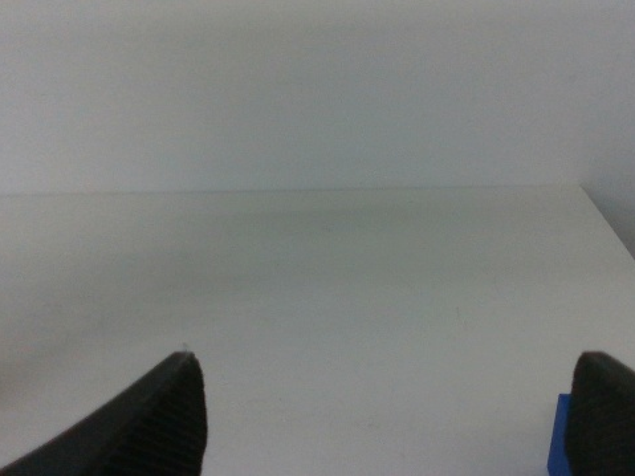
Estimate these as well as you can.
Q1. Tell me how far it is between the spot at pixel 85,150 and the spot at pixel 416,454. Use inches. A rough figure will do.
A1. roughly 19 in

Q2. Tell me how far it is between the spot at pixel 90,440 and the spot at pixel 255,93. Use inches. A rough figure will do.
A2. roughly 22 in

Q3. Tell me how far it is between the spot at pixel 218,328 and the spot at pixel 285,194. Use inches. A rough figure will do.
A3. roughly 10 in

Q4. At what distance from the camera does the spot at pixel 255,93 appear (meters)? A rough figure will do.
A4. 0.61 m or so.

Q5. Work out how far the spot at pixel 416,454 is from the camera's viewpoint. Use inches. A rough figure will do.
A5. I'd say 13 in.

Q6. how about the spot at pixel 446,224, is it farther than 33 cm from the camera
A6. Yes.

